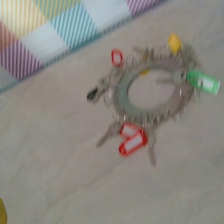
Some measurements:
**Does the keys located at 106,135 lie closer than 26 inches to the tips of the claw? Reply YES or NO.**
YES

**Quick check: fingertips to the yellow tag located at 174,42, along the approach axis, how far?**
13.4 inches

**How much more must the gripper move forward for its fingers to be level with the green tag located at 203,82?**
10.1 inches

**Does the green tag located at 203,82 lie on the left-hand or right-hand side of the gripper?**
right

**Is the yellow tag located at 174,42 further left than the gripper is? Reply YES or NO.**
NO

